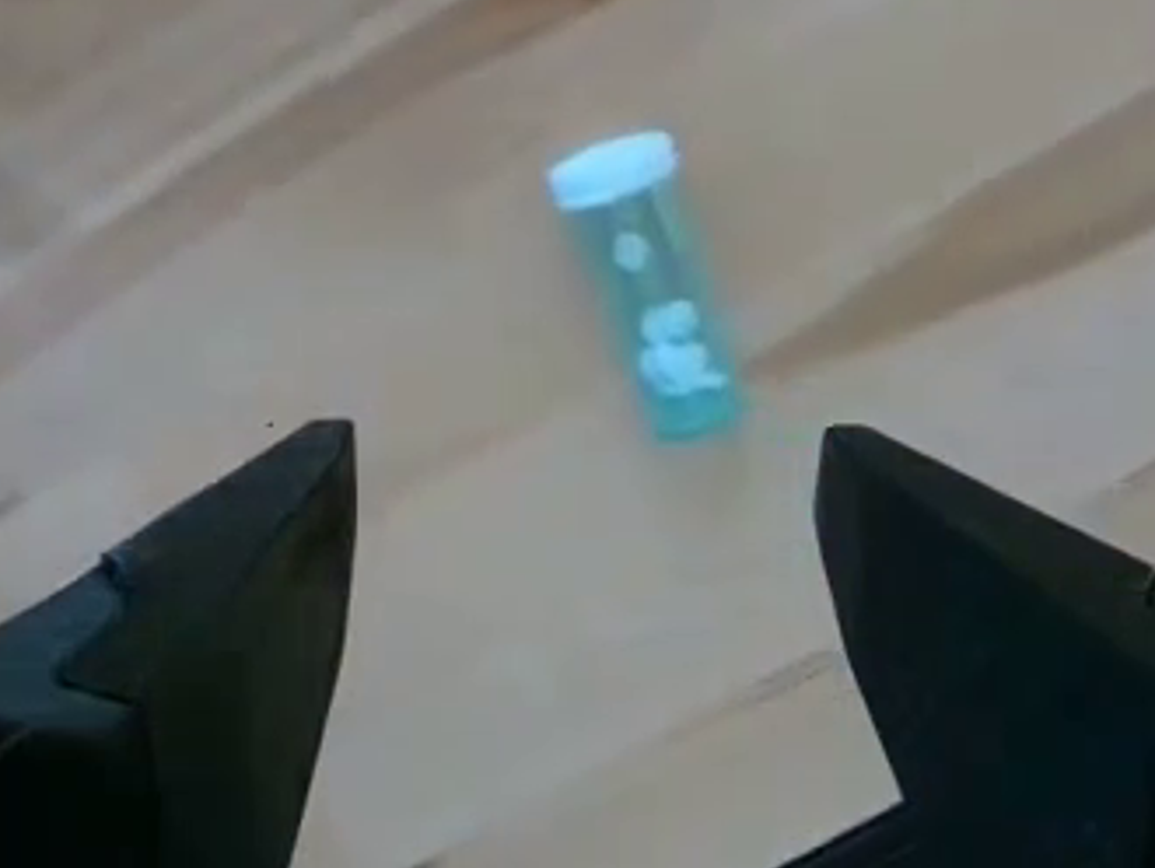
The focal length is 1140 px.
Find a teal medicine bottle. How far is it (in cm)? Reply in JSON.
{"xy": [617, 187], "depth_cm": 23.8}
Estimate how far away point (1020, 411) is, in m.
0.268
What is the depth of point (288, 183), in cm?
24.9
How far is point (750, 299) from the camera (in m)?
0.259
